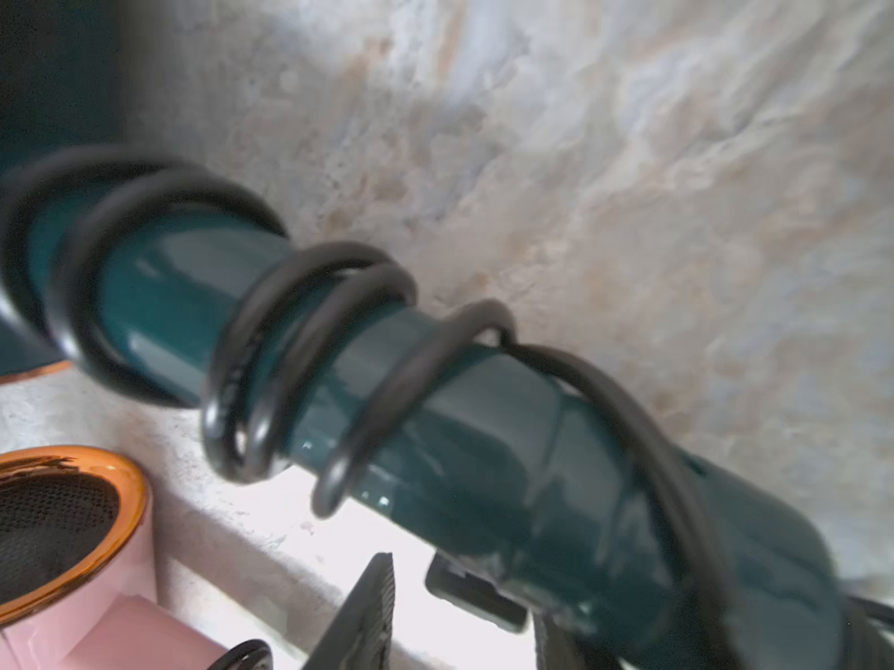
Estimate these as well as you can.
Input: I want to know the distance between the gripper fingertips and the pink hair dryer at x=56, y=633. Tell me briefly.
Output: 14.8 centimetres, roughly.
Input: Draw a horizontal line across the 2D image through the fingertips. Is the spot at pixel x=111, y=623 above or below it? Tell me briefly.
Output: The spot at pixel x=111, y=623 appears below the fingertips in the 2D image.
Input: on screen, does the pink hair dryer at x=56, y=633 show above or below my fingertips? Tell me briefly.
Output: The pink hair dryer at x=56, y=633 appears below the fingertips in the shot.
